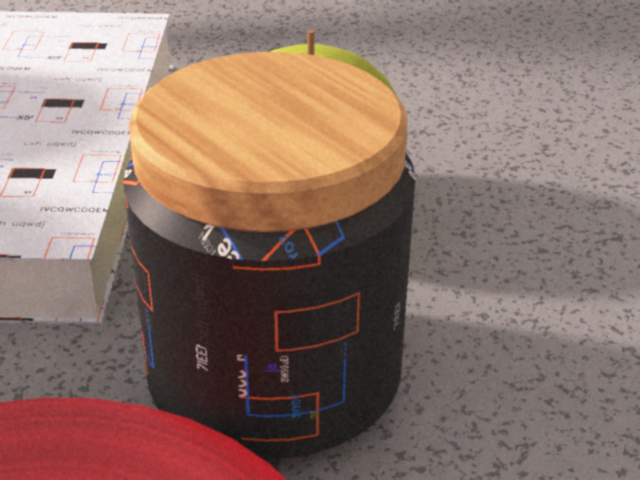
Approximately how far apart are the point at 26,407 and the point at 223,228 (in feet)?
0.291

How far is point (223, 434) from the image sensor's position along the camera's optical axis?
0.995 ft

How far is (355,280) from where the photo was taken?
0.277 m

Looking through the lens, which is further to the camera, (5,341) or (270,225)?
(5,341)

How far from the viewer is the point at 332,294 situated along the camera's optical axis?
0.275 meters

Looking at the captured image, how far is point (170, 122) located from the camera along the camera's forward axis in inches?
10.98

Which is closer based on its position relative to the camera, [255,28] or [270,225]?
[270,225]

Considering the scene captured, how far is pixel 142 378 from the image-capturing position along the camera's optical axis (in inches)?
13.43

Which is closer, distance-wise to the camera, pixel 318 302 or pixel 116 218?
pixel 318 302

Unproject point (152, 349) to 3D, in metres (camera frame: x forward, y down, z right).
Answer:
(0.306, 0.032, -0.049)

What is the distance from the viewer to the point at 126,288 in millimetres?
379

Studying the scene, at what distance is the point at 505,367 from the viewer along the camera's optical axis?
34.7 centimetres

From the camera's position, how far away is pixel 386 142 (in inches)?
10.69

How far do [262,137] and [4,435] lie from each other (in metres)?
0.114

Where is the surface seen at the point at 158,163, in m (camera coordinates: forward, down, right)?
(0.265, -0.019, -0.041)

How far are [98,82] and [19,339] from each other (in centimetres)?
13.5

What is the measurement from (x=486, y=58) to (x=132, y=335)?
25.8cm
